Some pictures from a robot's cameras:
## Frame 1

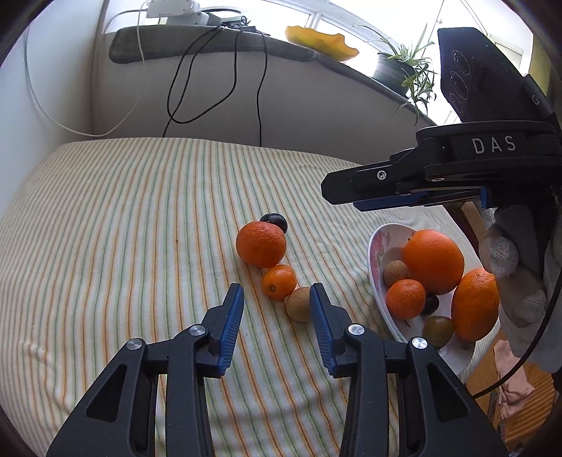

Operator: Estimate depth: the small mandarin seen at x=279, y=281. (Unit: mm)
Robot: Roughly 147 mm
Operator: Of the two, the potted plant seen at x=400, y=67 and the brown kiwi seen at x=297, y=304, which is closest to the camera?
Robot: The brown kiwi
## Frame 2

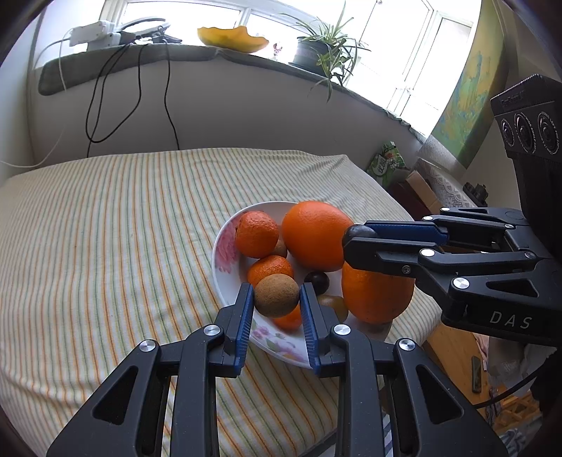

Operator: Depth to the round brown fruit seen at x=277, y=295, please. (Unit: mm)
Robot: Roughly 112 mm
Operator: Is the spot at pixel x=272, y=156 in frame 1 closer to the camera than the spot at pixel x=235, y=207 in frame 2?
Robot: No
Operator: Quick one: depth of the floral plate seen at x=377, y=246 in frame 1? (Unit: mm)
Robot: Roughly 191 mm
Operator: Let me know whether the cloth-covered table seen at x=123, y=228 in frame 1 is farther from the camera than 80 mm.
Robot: Yes
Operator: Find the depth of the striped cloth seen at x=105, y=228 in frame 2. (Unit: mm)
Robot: Roughly 178 mm
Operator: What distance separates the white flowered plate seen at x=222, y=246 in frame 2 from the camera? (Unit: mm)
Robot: Roughly 175 mm
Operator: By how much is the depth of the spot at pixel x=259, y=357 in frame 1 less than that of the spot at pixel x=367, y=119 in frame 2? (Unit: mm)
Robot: 541 mm
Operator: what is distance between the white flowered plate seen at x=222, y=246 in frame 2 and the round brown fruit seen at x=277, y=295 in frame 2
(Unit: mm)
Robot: Roughly 80 mm
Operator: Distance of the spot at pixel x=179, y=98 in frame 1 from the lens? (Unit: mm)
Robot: Roughly 323 mm
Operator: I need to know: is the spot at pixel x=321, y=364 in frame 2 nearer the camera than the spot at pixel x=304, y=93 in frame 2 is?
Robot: Yes
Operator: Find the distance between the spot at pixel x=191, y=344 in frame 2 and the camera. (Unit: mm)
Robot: Roughly 69 mm
